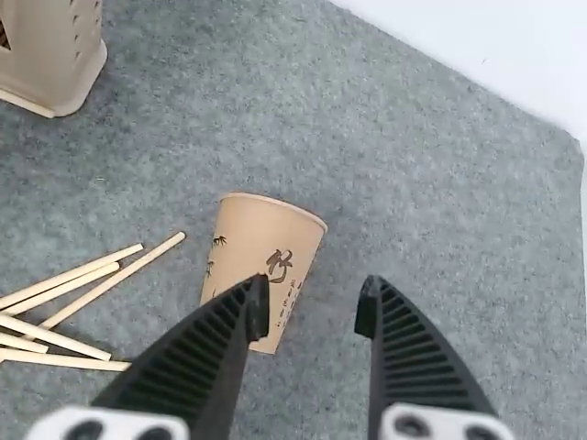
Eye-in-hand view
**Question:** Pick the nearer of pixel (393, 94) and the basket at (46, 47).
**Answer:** The basket at (46, 47), by the look of it.

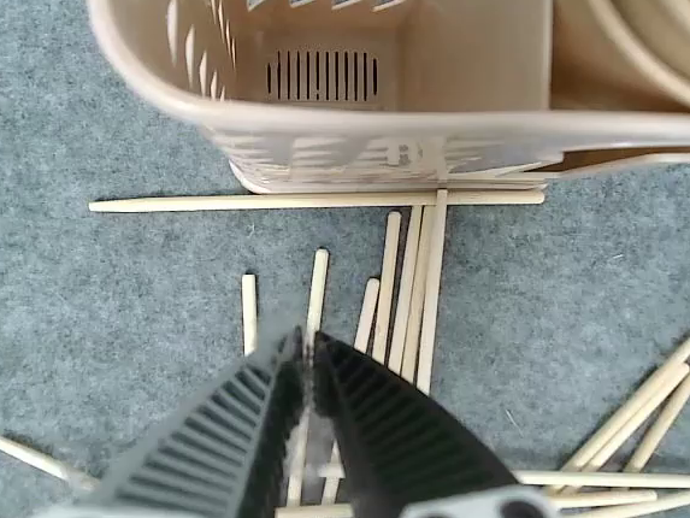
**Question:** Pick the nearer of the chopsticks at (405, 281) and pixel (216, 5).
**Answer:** Pixel (216, 5), by the look of it.

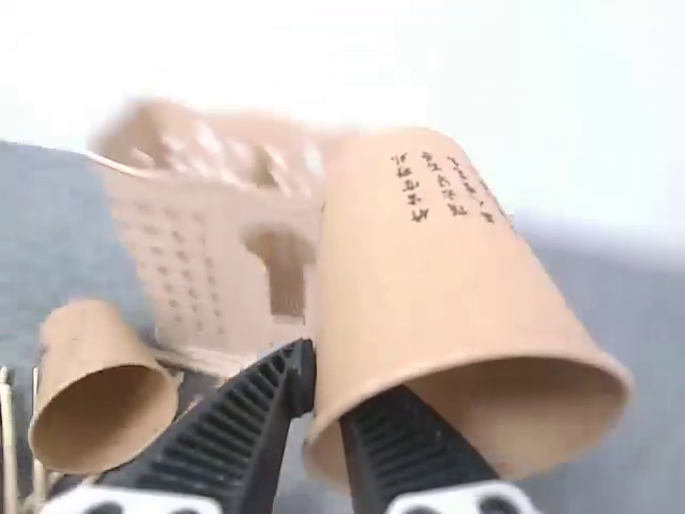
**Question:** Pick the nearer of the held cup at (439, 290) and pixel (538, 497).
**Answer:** The held cup at (439, 290), by the look of it.

